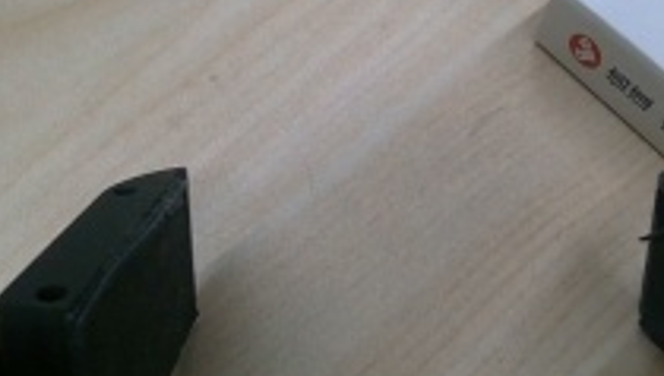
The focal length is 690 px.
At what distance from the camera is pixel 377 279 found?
0.355 ft

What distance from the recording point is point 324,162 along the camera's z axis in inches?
4.61

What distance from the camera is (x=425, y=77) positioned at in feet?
0.404

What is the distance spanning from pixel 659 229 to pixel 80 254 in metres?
0.070

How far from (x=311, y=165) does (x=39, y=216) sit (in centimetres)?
4.6

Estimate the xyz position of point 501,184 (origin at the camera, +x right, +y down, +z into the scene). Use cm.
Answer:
(2.8, -0.1, 11.4)

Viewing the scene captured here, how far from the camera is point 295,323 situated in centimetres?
10.6

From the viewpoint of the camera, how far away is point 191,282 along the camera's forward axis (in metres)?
0.093

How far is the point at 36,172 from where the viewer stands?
11.9 centimetres

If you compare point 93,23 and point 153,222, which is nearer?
point 153,222

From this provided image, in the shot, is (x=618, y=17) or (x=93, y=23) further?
(x=93, y=23)

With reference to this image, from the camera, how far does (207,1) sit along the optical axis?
132 millimetres

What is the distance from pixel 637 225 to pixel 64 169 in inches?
3.79

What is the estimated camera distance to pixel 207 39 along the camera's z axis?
0.129m

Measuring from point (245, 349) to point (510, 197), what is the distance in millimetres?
49

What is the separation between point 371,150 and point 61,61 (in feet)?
0.196

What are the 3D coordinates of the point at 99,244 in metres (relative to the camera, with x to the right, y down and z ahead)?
(-0.024, 0.006, 0.072)

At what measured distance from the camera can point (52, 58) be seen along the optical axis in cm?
12.8

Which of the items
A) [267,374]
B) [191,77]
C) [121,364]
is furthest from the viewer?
[191,77]

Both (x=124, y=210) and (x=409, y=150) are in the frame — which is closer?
(x=124, y=210)

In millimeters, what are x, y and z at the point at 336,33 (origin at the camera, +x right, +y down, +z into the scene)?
(1, -29, 128)

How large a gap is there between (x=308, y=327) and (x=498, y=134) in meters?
0.046

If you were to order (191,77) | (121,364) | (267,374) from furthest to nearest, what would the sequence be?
1. (191,77)
2. (267,374)
3. (121,364)
